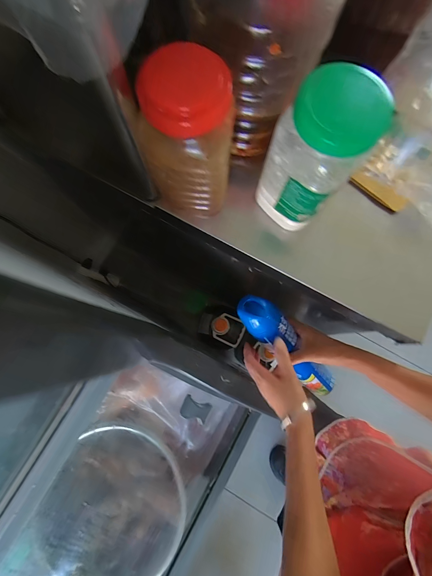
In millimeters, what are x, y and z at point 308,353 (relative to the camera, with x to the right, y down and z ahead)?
(163, 116, 483)

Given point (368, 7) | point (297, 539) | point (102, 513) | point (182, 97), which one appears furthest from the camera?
point (102, 513)

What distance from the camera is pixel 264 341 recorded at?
1.559 ft

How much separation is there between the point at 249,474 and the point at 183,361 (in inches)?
35.17

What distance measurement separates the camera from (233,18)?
0.265m

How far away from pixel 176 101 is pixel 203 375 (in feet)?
1.214

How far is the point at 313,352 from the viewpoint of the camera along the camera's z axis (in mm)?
481

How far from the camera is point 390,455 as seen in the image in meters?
0.508

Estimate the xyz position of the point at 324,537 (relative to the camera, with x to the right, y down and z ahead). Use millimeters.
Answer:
(119, 274, 300)

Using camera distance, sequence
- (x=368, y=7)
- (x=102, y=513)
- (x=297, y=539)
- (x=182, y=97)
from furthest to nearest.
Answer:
1. (x=102, y=513)
2. (x=368, y=7)
3. (x=297, y=539)
4. (x=182, y=97)

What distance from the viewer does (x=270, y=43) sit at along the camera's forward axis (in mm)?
279

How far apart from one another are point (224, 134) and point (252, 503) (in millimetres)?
1242

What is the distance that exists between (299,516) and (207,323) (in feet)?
2.044

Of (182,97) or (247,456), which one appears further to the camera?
(247,456)

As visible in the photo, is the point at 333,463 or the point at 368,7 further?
the point at 333,463

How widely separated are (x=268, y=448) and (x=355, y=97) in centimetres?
118.1

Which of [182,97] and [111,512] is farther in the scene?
[111,512]

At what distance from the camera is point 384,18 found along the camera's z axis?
0.378 meters

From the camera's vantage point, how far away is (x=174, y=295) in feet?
3.644

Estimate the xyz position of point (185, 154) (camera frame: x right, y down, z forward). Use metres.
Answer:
(-0.032, -0.143, 0.291)

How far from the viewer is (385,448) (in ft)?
1.724

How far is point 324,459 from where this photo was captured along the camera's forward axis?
0.611m

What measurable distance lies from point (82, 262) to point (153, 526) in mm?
828
